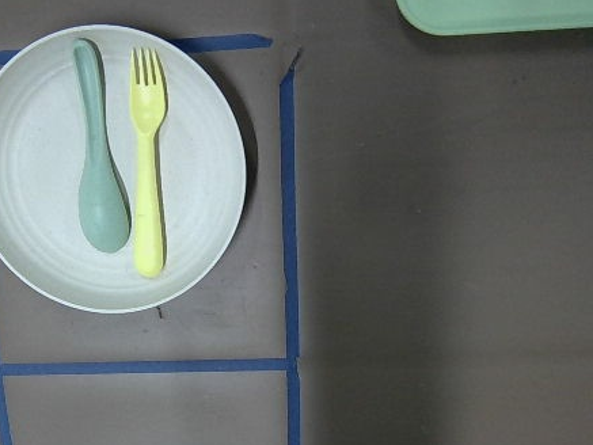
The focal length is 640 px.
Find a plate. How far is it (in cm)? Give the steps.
Location: (27, 133)
Opposite edges: (105, 25), (105, 312)
Size in the image = 312 - 25 = 287 px
Real size: about 20.5 cm
Distance = focal length * real size / size in the image = 640 * 20.5 / 287 = 45.7 cm
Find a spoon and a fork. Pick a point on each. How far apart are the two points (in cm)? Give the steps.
Spoon: pixel (103, 208), depth: about 46.8 cm
Fork: pixel (148, 106), depth: about 45.3 cm
Difference across the image: about 7.9 cm
Depth difference = 46.8 - 45.3 = 1.5 cm
Straight-line distance = sqrt(difference across the image^2 + depth difference^2) = sqrt(7.9^2 + 1.5^2) = 8.0 cm
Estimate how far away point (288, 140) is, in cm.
45.7
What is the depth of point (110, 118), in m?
0.46
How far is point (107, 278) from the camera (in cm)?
48.9
